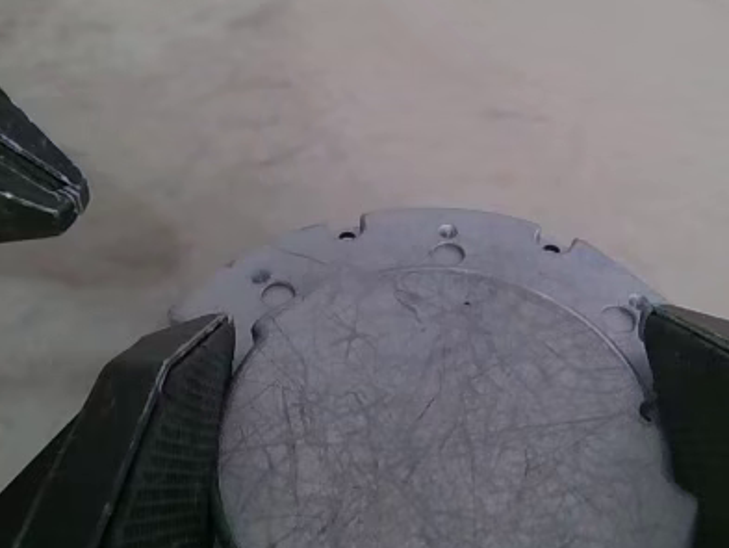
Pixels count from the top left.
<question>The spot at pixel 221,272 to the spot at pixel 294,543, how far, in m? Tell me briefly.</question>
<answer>The spot at pixel 221,272 and the spot at pixel 294,543 are 0.047 meters apart.</answer>
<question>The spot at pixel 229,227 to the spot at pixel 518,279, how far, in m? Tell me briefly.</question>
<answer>The spot at pixel 229,227 and the spot at pixel 518,279 are 0.064 meters apart.</answer>
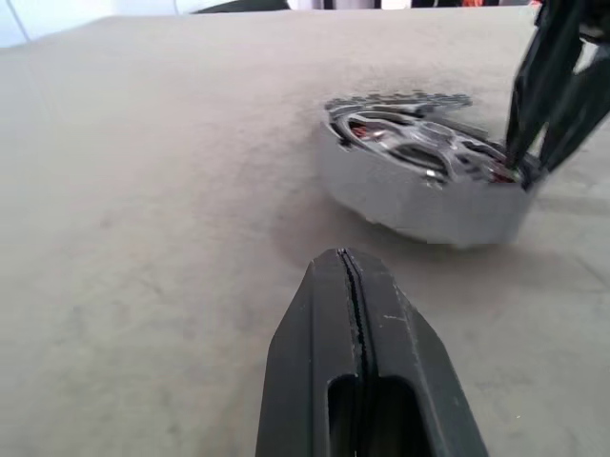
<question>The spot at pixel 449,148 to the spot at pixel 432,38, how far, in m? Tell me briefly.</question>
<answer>The spot at pixel 449,148 and the spot at pixel 432,38 are 0.350 meters apart.</answer>
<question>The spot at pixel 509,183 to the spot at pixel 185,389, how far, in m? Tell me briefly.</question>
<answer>The spot at pixel 509,183 and the spot at pixel 185,389 are 0.125 meters apart.</answer>
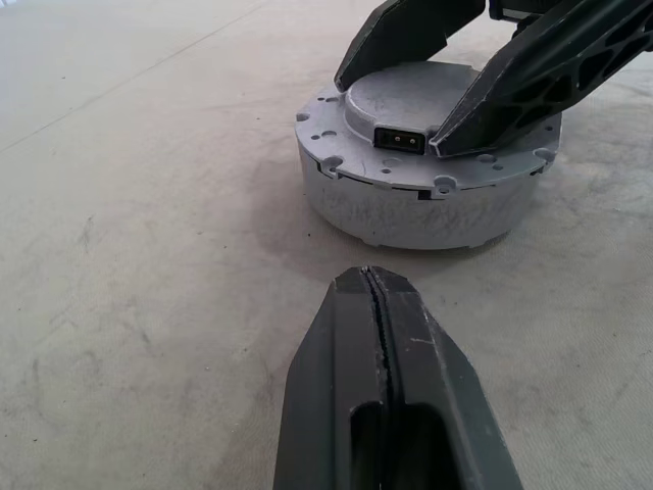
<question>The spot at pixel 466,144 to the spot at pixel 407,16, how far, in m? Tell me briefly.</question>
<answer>The spot at pixel 466,144 and the spot at pixel 407,16 are 0.069 meters apart.</answer>
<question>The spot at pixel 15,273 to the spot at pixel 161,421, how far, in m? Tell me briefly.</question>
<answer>The spot at pixel 15,273 and the spot at pixel 161,421 are 0.082 meters apart.</answer>
